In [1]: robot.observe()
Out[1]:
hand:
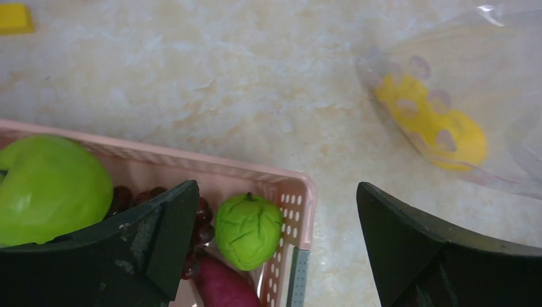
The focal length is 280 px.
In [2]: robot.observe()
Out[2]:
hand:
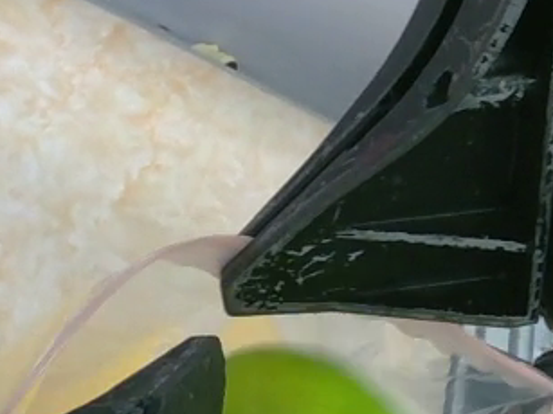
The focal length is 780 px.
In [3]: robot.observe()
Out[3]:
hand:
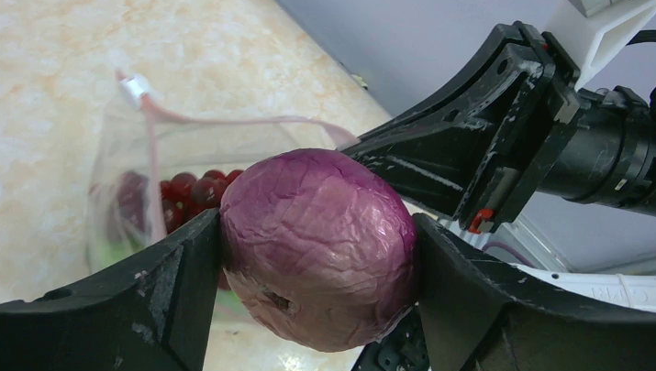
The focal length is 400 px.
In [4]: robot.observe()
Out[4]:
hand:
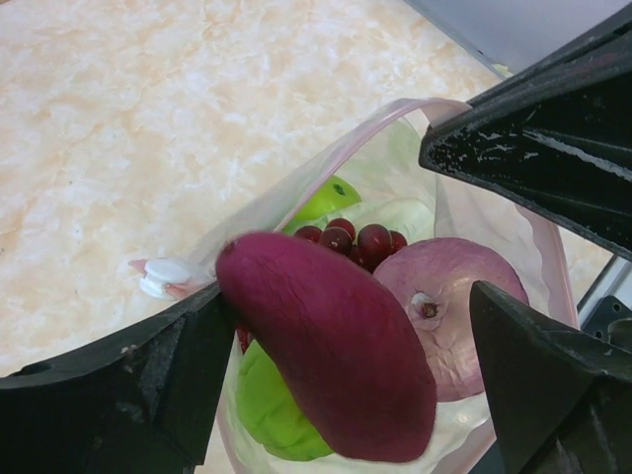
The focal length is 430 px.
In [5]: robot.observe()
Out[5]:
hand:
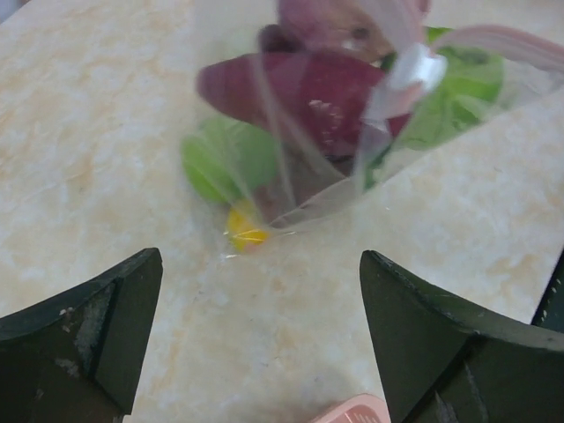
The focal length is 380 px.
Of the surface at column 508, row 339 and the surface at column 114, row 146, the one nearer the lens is the surface at column 508, row 339.
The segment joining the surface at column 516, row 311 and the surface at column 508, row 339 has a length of 34.9cm.
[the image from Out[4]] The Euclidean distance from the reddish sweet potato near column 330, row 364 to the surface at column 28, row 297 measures 38.7cm.
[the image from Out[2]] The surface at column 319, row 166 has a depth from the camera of 19.3cm.
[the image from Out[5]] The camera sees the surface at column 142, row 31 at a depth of 47.7cm.
